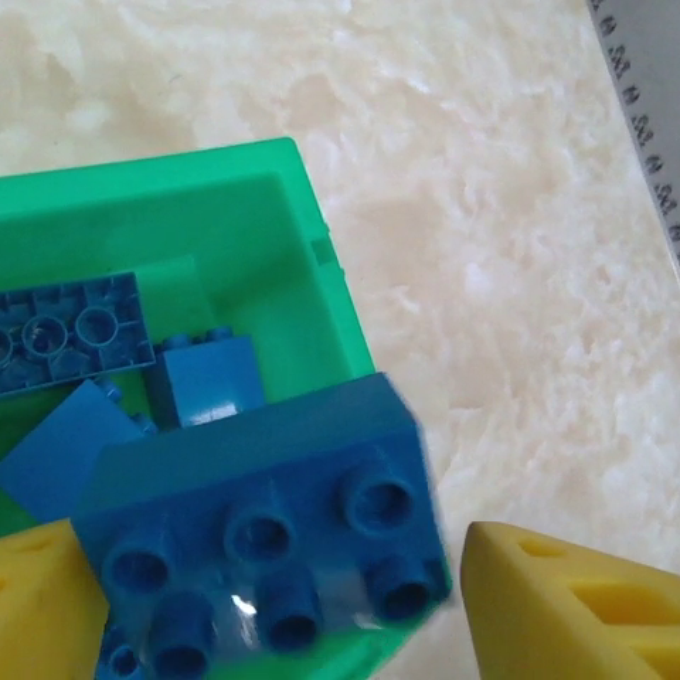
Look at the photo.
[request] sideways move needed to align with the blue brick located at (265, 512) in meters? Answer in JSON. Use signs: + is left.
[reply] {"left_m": 0.003}
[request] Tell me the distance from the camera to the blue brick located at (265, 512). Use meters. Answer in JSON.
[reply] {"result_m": 0.073}
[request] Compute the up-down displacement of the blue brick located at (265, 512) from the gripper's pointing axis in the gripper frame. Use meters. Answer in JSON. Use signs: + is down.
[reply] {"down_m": -0.020}
